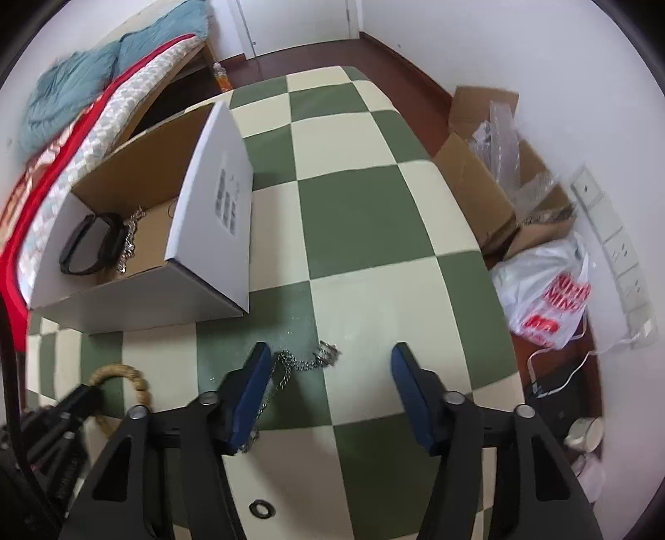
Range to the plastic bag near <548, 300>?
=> 38.5 centimeters
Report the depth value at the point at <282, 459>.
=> 11.0 centimeters
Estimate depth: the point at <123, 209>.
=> 17.6 centimeters
